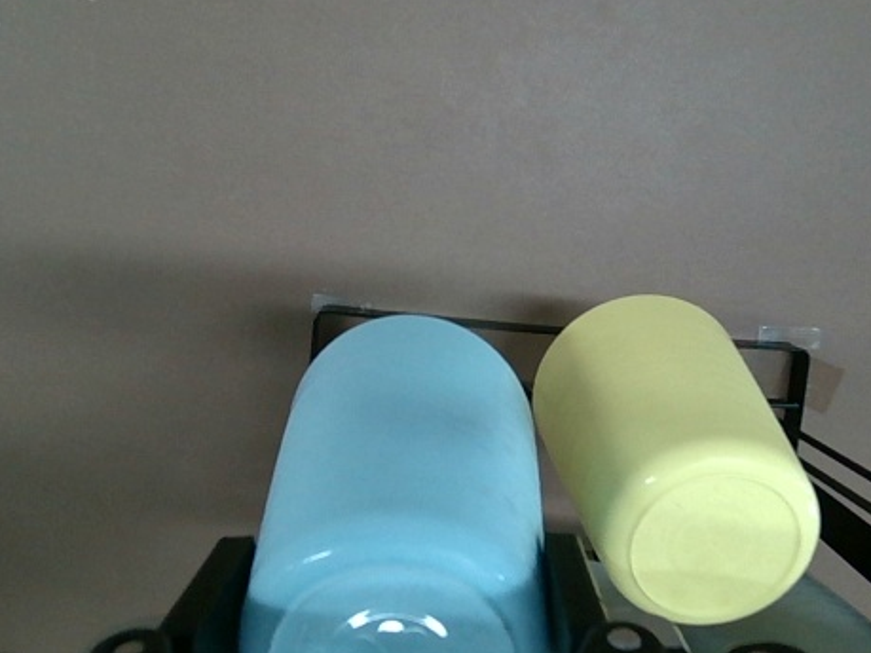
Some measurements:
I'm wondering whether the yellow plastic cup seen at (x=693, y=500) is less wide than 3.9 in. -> Yes
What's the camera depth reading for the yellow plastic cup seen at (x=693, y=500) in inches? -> 7.6 in
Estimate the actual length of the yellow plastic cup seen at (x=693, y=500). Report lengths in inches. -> 4.1 in
